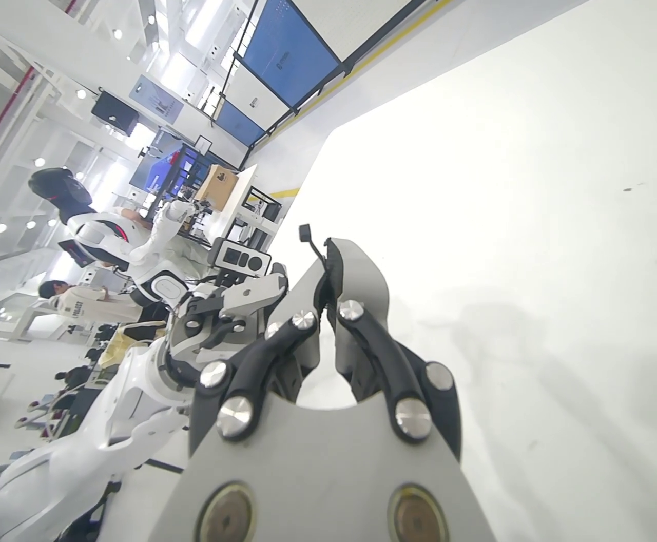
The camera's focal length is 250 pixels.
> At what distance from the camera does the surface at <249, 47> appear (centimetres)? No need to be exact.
277 centimetres.
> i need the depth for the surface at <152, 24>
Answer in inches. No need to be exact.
168 inches.
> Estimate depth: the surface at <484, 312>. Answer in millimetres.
193 millimetres.
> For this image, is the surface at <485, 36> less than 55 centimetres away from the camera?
No.
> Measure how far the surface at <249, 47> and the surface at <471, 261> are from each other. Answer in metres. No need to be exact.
3.78 metres.
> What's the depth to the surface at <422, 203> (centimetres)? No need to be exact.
29 centimetres.
